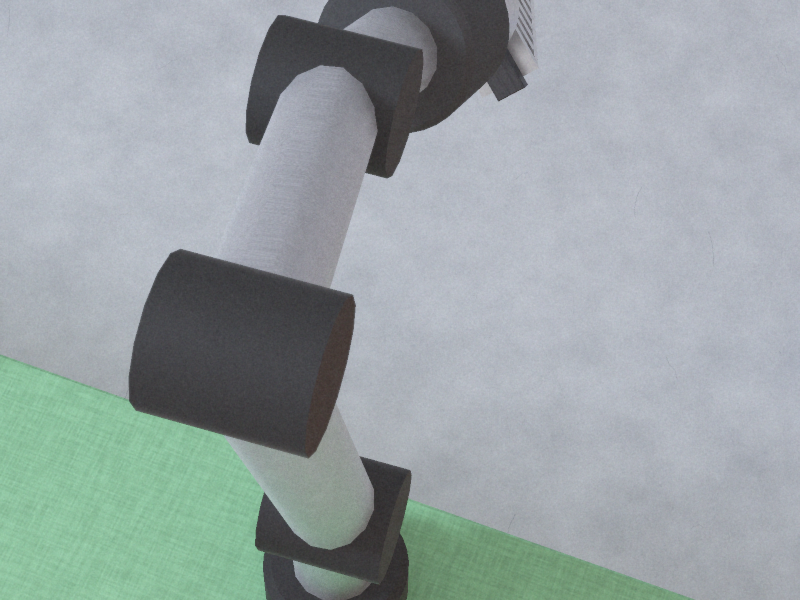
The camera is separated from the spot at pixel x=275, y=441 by 66 cm.
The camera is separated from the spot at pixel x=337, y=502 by 85 cm.
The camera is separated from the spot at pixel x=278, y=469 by 75 cm.
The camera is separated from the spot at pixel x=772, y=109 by 200 cm.
